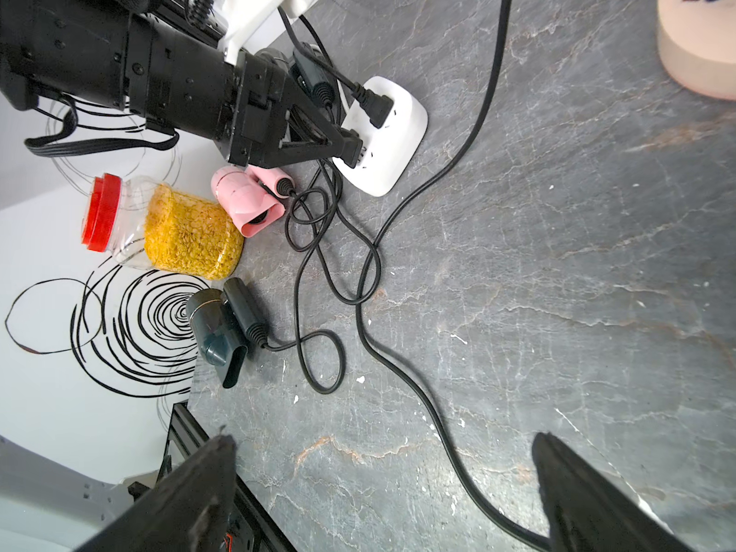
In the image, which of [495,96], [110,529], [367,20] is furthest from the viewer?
[367,20]

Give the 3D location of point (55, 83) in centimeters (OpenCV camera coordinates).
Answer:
(-17.7, -10.2, 18.6)

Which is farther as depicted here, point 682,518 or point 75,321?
point 75,321

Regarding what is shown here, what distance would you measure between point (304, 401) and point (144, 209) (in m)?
0.370

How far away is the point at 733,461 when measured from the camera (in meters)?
0.134

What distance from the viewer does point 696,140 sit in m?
0.158

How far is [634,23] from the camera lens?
18.7cm

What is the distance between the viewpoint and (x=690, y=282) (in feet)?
0.499

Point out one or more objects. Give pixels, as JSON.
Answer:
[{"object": "black cord", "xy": [411, 382]}]

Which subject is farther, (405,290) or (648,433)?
(405,290)

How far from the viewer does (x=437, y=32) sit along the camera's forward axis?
0.310 metres

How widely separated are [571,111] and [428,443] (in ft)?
0.835

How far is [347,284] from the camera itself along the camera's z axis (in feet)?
1.146

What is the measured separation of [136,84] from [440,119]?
0.232 meters

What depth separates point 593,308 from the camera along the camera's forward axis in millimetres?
181

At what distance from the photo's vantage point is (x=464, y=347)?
0.779ft

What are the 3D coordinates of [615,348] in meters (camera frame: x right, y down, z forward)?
(0.144, 0.039, 0.170)

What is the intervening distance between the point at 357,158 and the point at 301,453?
1.023 feet
